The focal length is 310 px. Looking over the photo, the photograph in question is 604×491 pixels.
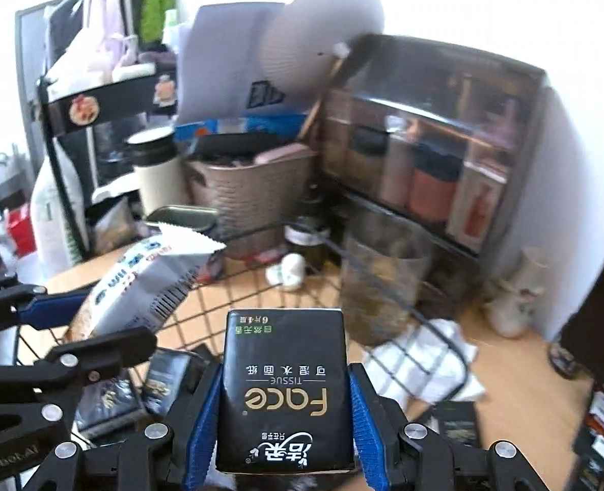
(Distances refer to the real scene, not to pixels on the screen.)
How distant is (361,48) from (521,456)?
16.69 inches

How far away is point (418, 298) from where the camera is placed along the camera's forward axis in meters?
0.337

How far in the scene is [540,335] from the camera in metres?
0.341

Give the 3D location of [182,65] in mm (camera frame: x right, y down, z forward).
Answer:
(-125, -203, 287)

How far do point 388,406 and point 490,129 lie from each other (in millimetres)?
264

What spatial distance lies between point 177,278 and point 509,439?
1.082 feet

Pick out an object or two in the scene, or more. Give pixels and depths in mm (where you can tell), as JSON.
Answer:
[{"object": "tissue pack", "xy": [285, 390], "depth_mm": 98}, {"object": "snack packet", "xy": [142, 278], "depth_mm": 124}, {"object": "basket", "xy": [405, 306]}]

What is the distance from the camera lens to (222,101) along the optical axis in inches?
14.78

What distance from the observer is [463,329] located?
1.142ft

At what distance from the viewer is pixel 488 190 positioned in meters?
0.247

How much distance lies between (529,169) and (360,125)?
8.66 inches

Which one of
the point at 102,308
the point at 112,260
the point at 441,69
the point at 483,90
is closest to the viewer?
the point at 102,308

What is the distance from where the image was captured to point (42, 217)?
14.95 inches

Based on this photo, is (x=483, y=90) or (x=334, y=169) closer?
(x=483, y=90)

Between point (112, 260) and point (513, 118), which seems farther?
point (112, 260)

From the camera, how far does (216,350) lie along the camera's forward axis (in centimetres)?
30.4

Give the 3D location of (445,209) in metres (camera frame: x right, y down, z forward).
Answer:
(0.144, -0.039, 0.291)

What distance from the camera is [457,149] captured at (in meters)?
0.260
